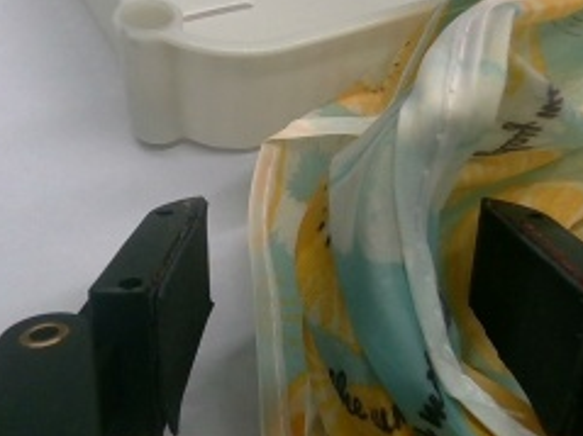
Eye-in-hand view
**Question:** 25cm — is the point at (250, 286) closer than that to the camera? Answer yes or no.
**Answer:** Yes.

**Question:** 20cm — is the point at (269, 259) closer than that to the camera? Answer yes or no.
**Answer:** Yes.

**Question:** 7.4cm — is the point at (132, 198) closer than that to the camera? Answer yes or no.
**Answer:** No.

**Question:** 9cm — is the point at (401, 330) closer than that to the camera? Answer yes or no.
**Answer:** Yes.

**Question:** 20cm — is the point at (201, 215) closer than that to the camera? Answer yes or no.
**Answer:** Yes.

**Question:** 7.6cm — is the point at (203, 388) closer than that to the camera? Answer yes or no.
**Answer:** No.

